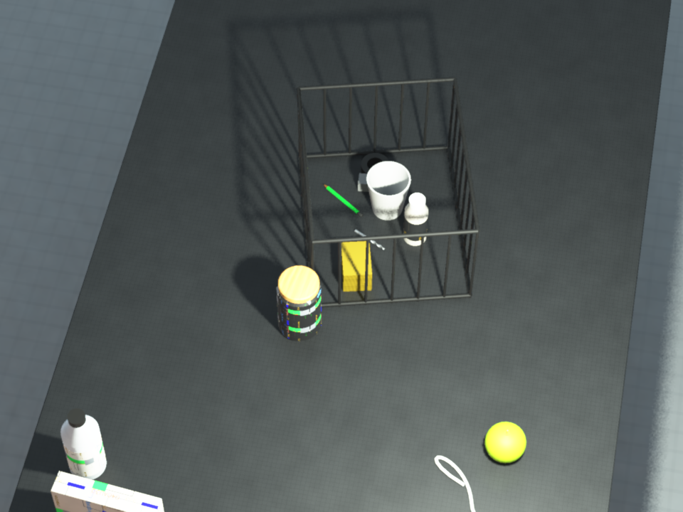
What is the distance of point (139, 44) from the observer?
4.53 metres

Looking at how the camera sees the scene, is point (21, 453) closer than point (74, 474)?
No

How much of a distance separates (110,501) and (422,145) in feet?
3.19

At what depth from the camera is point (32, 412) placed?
3.95 m

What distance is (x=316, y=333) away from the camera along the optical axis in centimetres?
328.6

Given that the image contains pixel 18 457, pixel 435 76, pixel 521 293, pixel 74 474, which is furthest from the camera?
pixel 18 457

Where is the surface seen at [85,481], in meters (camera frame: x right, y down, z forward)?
(-0.429, 0.378, 3.023)

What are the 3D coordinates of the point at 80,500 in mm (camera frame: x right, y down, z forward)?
(-435, 407, 3010)

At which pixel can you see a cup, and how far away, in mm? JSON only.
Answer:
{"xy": [388, 188], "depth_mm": 3447}

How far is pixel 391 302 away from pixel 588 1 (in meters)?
0.85

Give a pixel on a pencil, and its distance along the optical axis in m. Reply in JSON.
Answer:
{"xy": [343, 200], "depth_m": 3.451}

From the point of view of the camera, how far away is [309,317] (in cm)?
322.0

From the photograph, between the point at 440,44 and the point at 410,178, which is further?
the point at 440,44

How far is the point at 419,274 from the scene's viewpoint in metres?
3.26

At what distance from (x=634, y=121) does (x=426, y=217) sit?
1.696 ft

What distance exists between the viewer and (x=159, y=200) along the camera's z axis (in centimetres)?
345.7

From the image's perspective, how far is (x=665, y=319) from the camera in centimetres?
409.2

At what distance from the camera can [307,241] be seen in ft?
10.88

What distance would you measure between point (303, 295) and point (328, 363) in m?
0.16
